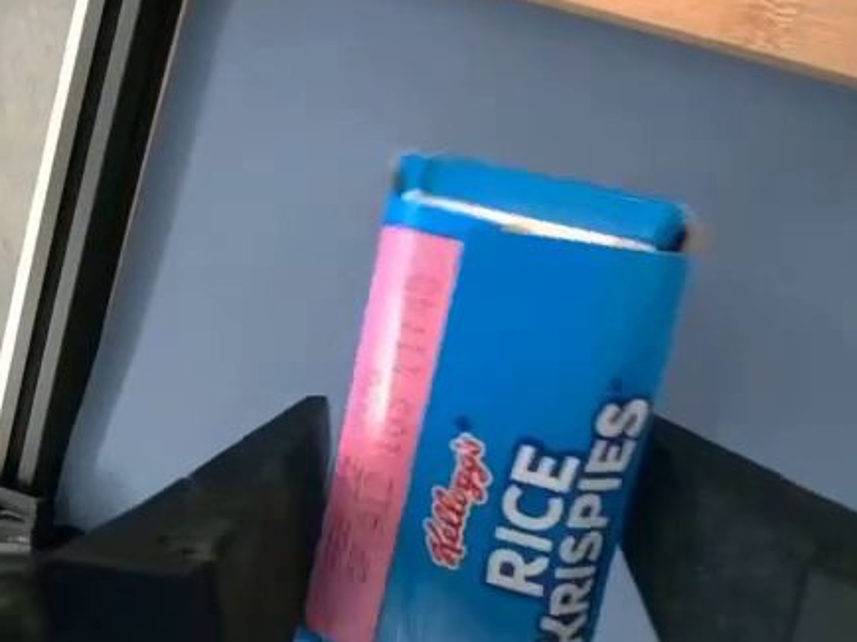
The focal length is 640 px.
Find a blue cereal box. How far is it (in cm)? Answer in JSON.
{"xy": [530, 445], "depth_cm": 7.6}
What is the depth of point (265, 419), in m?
0.23
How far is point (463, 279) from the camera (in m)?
0.07
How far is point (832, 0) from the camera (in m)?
0.17
